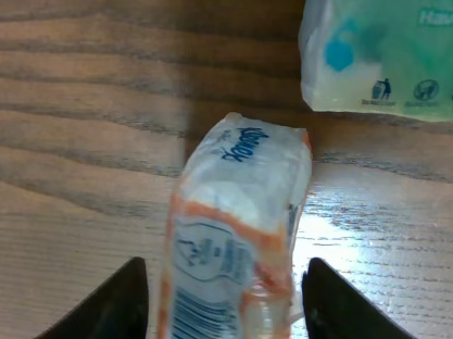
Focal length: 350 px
finger-to-green packet gap: 3.0 inches
